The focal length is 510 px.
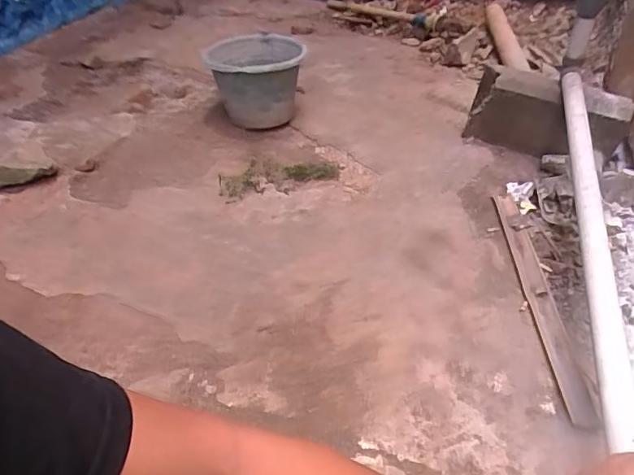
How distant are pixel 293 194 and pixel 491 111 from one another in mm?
602

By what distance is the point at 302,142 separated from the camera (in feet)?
4.471

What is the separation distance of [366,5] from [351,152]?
0.901 meters

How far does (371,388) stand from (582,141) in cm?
70.3

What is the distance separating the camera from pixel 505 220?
1190mm

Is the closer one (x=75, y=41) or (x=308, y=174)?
(x=308, y=174)

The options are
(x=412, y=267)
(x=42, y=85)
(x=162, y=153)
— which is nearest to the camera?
(x=412, y=267)

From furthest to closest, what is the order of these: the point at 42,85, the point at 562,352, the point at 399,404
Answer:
the point at 42,85, the point at 562,352, the point at 399,404

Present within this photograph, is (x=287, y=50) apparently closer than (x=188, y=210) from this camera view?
No

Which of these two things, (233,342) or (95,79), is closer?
(233,342)

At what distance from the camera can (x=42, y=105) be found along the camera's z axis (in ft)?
4.439

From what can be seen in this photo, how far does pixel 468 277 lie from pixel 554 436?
34.1 cm

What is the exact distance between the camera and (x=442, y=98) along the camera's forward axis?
158.0cm

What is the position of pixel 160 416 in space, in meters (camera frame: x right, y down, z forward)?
(-0.096, 0.109, 0.309)

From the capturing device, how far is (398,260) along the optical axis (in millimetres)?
1058

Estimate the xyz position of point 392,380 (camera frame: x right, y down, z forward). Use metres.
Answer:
(0.129, 0.242, 0.857)

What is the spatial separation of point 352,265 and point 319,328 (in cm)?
17.1

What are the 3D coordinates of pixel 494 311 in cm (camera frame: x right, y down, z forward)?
(35.0, 14.7, 99.7)

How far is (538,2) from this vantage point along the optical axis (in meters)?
1.812

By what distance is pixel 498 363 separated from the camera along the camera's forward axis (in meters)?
0.908

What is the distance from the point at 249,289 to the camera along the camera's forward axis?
0.970 meters

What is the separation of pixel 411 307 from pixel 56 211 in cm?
75.5

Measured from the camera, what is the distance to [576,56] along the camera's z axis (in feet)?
3.914
